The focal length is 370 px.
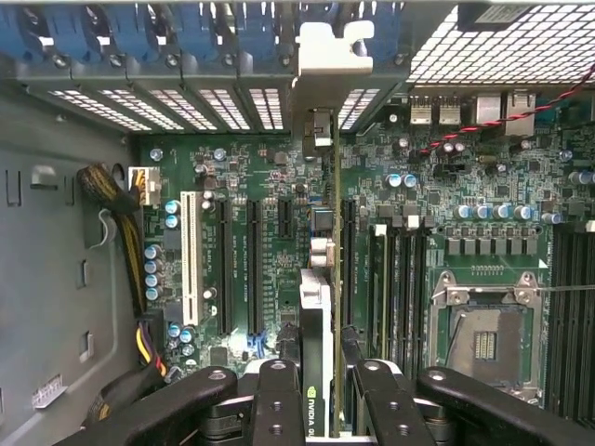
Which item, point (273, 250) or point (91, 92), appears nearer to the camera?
point (91, 92)

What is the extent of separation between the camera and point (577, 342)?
251mm

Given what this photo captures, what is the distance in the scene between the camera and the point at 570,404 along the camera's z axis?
0.251m

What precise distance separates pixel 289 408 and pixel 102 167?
150 mm

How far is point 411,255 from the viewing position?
244 mm

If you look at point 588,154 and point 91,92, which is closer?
point 91,92

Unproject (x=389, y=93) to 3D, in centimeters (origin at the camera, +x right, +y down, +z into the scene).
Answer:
(3.9, -5.7, 15.4)

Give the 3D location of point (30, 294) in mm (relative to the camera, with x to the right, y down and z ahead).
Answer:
(-111, 28, 151)

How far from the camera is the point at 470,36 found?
14.5 cm

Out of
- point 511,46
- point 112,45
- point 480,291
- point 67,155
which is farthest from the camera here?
point 480,291

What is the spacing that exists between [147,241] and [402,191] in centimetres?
17.3

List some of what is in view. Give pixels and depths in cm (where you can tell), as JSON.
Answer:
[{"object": "square silver processor socket", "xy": [488, 326], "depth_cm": 24.8}, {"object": "gpu", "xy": [316, 307]}]

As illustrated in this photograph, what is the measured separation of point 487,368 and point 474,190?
0.123m

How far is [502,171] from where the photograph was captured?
0.231 meters

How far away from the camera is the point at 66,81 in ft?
0.442

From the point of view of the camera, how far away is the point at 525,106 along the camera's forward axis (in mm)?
211

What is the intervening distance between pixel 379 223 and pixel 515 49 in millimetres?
122

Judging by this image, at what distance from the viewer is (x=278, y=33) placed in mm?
129
